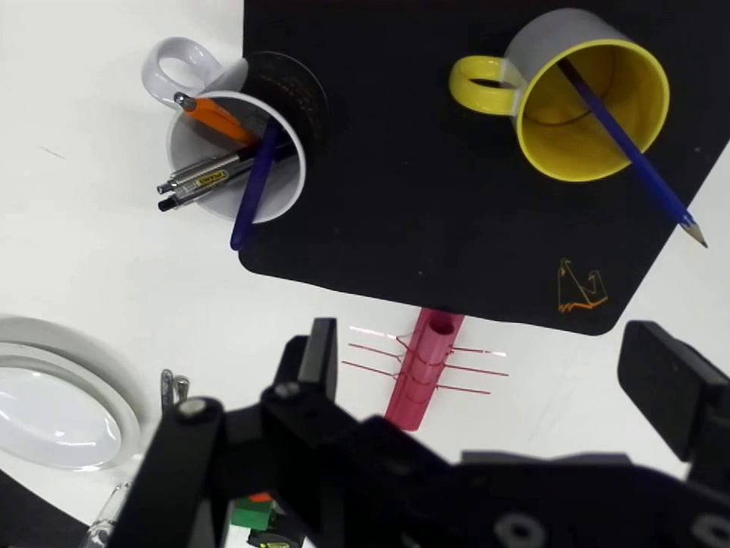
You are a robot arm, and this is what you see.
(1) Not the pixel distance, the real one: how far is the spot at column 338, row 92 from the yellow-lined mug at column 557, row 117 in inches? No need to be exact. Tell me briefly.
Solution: It's about 6 inches.
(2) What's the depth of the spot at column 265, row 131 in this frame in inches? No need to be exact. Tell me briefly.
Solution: It's roughly 15 inches from the lens.
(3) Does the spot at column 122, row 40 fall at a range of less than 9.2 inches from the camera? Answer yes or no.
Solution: no
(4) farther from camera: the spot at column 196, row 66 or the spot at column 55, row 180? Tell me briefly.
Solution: The spot at column 55, row 180 is further.
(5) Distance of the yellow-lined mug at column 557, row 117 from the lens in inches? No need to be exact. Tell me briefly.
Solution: Around 15 inches.
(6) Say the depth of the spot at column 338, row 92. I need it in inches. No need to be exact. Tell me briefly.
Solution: About 16 inches.
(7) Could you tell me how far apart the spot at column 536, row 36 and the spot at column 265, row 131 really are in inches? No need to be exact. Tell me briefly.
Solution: Somewhere around 7 inches.
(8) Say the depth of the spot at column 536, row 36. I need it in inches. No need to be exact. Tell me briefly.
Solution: Maybe 13 inches.
